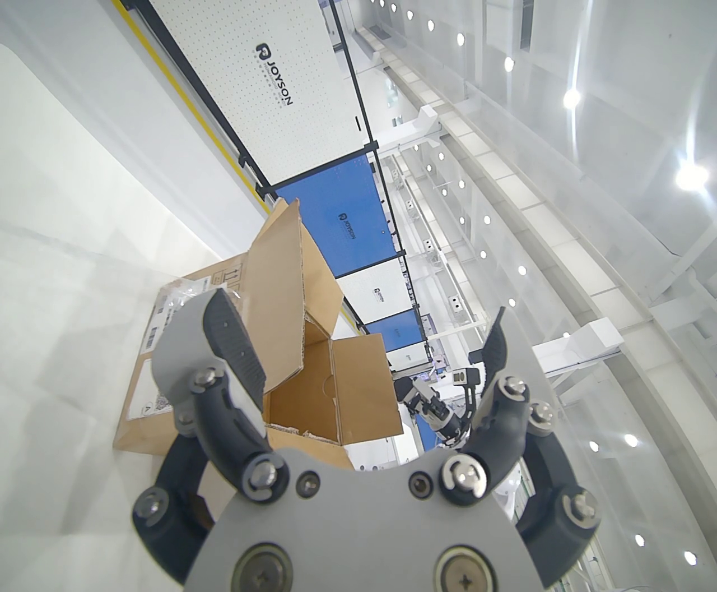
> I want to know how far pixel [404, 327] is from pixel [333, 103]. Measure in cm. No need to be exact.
338cm
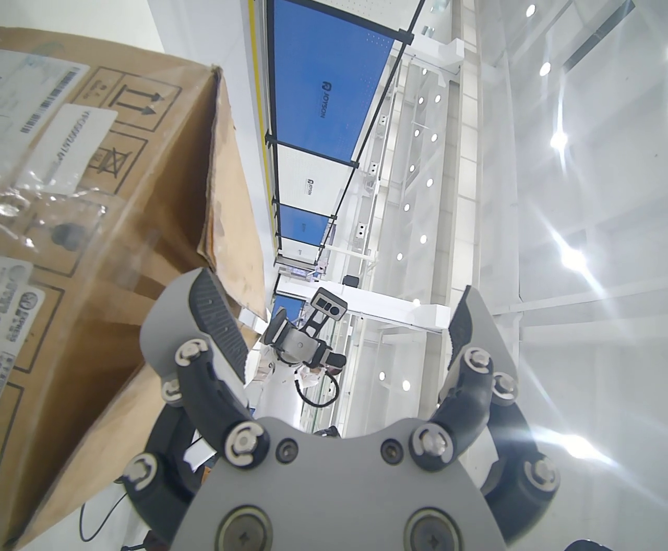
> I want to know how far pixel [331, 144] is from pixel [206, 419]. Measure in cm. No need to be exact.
303cm
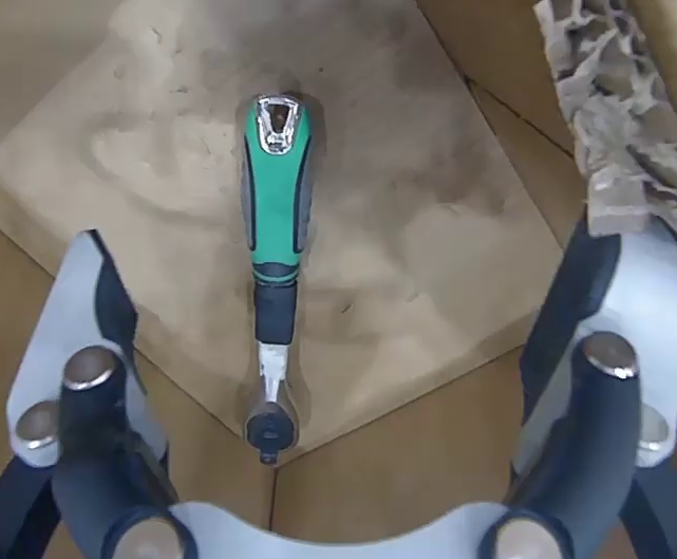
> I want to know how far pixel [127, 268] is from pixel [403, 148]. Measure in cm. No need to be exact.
15cm
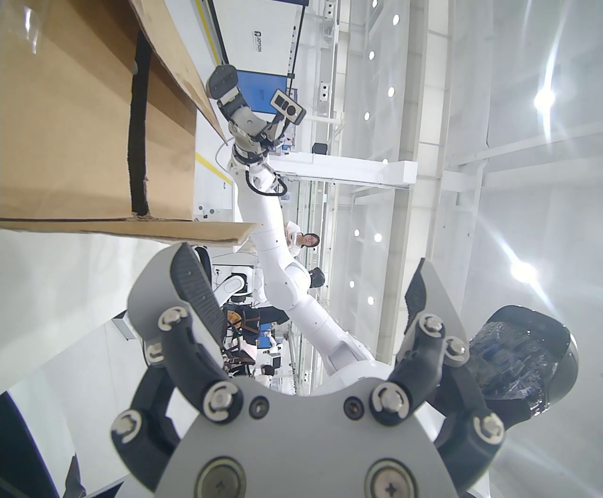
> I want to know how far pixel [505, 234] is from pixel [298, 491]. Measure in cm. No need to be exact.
494cm
